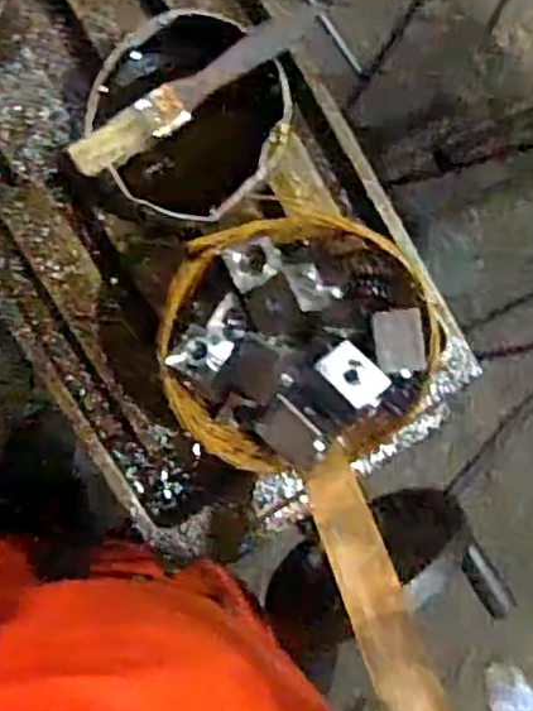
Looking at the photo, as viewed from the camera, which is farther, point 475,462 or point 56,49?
point 475,462

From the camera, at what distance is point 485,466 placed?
154.2 cm

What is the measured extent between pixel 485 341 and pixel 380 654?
4.172 ft

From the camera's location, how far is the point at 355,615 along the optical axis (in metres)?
0.370

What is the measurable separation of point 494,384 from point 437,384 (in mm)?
1044

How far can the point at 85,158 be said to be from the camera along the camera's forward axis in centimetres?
39.6

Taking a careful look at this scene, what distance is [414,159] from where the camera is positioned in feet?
4.692

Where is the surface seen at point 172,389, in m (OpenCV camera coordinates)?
(-0.049, 0.017, 0.404)

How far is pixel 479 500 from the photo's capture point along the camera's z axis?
1.545 meters

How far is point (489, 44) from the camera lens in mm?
1391

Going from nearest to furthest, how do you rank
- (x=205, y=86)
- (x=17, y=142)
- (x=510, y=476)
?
(x=205, y=86), (x=17, y=142), (x=510, y=476)

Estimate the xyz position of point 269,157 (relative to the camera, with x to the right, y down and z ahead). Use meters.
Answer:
(0.001, -0.106, 0.424)

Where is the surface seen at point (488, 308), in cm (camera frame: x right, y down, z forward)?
(41.7, -8.9, 154.1)

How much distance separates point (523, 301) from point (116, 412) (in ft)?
3.839

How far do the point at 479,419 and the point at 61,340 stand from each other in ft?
3.905

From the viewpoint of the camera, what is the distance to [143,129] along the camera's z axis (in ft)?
1.324

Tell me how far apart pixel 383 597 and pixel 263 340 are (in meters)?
0.137

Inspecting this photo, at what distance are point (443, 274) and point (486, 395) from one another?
0.241 meters

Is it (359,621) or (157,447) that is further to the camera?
(157,447)

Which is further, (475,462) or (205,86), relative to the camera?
(475,462)

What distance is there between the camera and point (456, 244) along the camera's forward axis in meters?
1.479

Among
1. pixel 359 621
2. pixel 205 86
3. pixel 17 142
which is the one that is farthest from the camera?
pixel 17 142

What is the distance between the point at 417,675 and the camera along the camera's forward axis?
35.3 centimetres
